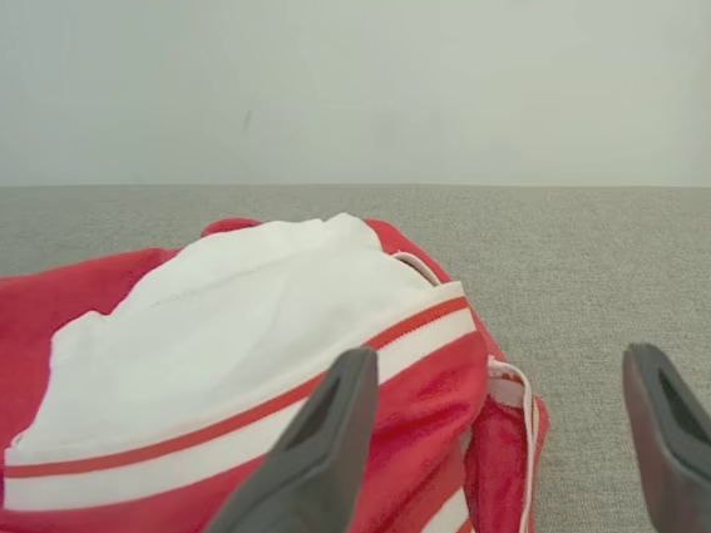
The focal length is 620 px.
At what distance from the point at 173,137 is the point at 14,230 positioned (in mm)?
281

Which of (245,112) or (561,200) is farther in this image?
(245,112)

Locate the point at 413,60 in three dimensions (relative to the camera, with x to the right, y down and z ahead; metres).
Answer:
(0.058, -0.196, 0.624)

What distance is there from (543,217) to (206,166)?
0.400m

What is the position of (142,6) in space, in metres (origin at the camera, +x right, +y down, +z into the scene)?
(-0.180, -0.227, 0.638)

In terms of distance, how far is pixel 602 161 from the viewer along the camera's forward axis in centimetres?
63.6

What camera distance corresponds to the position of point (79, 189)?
1.609 ft

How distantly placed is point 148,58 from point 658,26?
0.481 m

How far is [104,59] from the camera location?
0.665m

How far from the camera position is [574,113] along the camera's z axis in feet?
2.035

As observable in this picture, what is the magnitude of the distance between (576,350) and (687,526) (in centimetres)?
21.3

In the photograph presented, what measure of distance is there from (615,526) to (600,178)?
0.517 metres

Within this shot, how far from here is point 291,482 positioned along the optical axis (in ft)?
0.276

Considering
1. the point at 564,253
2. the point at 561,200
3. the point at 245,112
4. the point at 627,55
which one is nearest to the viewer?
the point at 564,253

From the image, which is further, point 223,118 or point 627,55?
point 223,118

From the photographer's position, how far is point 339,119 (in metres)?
0.660

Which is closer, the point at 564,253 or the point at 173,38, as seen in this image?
the point at 564,253

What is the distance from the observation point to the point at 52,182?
730 mm

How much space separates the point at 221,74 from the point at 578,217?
1.287 ft

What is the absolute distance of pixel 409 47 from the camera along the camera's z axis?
0.619 metres

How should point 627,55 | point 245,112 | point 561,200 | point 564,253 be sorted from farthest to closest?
point 245,112 → point 627,55 → point 561,200 → point 564,253

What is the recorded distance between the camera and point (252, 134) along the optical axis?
26.70 inches

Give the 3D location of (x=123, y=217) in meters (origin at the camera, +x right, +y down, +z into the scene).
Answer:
(-0.140, -0.028, 0.439)
